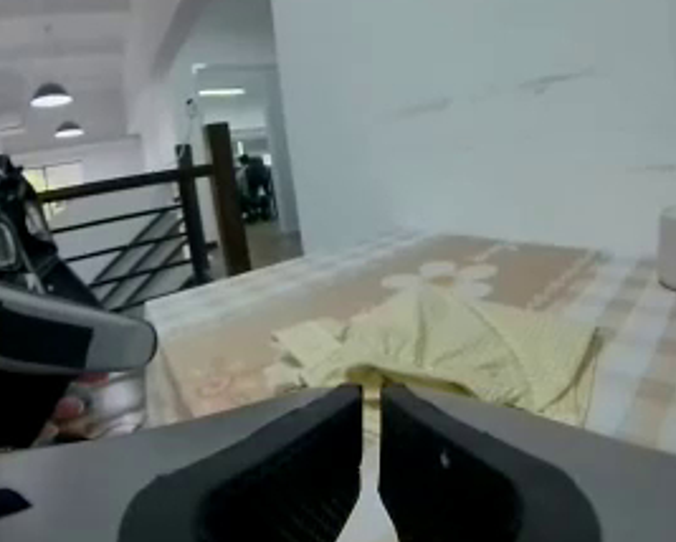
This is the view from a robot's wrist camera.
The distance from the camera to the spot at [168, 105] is 3.864 m.
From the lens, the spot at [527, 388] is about 0.289 m away.
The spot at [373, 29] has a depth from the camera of 0.814 m.
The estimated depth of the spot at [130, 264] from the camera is 3.176 m.
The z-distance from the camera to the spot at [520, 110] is 0.580 m.
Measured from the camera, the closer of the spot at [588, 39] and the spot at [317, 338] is the spot at [317, 338].
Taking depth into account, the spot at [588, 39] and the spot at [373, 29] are 0.539 m apart.
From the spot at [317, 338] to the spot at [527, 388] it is 0.184 m.
